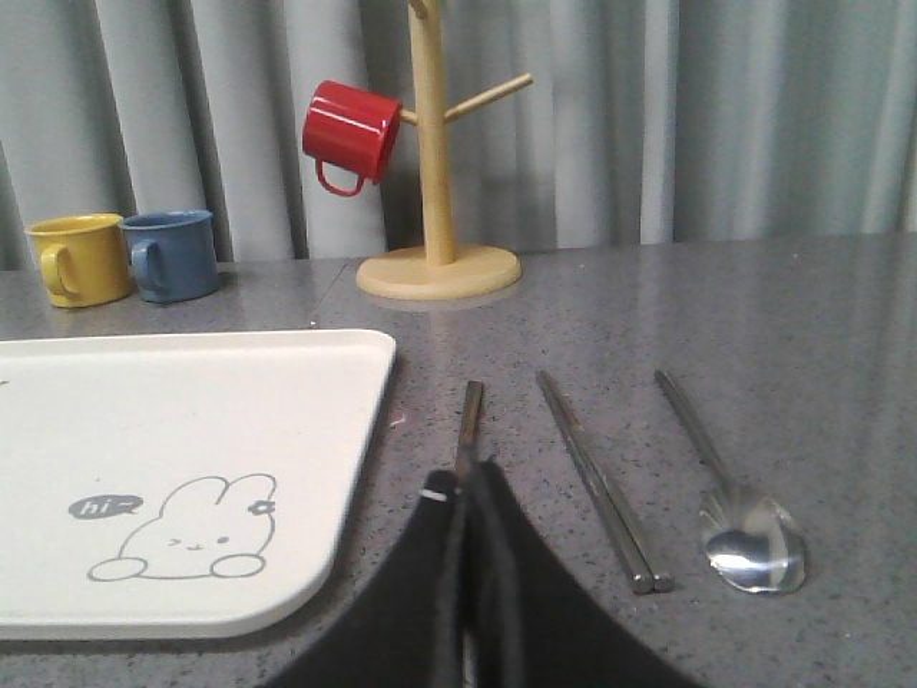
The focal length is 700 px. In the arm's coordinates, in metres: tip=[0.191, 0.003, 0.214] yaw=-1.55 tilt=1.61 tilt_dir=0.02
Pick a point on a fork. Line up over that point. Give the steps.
Fork: pixel (469, 416)
Going straight down, the gripper lands: below the picture
Error right in the picture ≈ -0.005 m
Error up in the picture ≈ 0.241 m
Picture right, in the arm's axes = (cos(yaw), sin(yaw)) = (cos(-1.55), sin(-1.55)) = (0.021, -1.000)
Picture up, in the arm's axes = (-sin(yaw), cos(yaw)) = (1.000, 0.021)
Move = error right · picture right + error up · picture up = -0.005 · (0.021, -1.000) + 0.241 · (1.000, 0.021) = (0.241, 0.010) m
New position = tip + move = (0.191, 0.003) + (0.241, 0.010) = (0.432, 0.013) m
Distance to move = √(0.241² + 0.010²) = 0.241 m
Already lined up (within 0.02 m)? 0.241 ≥ 0.02, so no
